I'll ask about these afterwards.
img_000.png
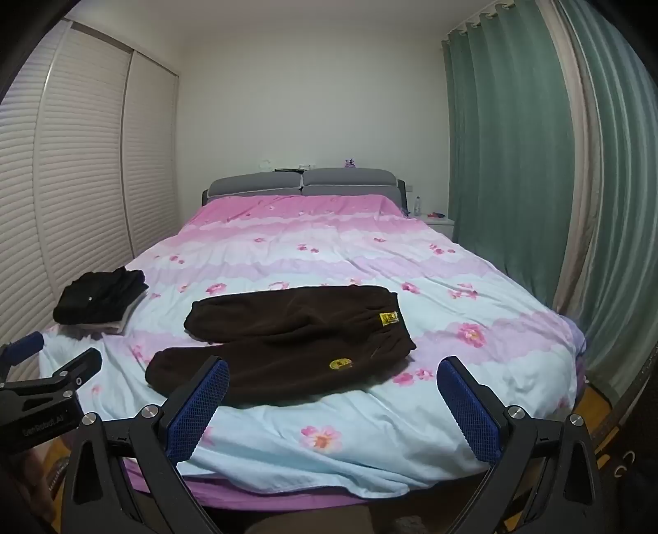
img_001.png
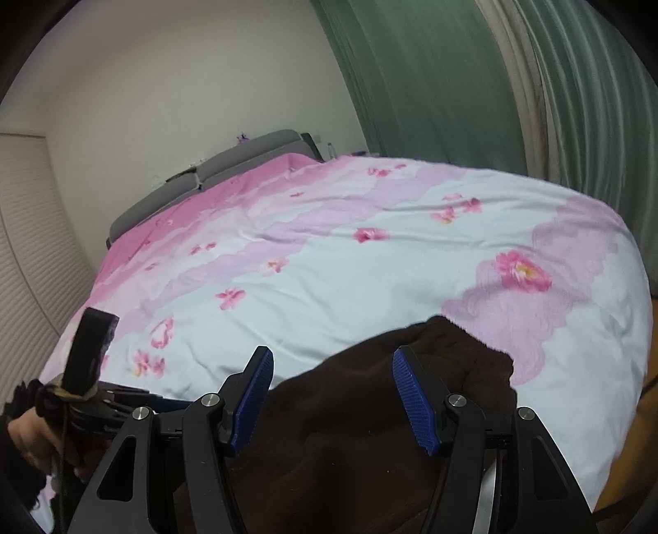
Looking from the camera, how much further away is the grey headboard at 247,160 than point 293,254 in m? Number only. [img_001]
1.24
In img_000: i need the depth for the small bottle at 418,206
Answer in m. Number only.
2.50
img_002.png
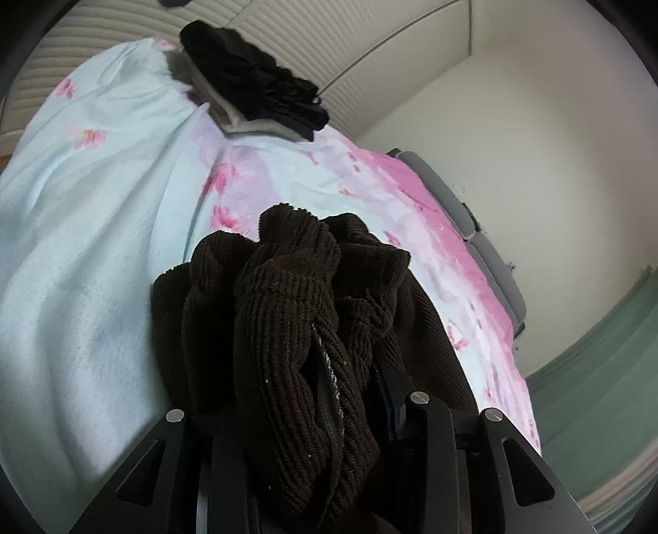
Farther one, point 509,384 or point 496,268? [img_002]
point 496,268
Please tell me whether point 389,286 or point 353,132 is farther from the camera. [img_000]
point 353,132
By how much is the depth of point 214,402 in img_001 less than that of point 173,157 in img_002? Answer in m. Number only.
0.06
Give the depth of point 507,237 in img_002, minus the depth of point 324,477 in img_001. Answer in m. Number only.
1.73
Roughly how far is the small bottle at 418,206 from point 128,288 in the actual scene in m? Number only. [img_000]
2.59
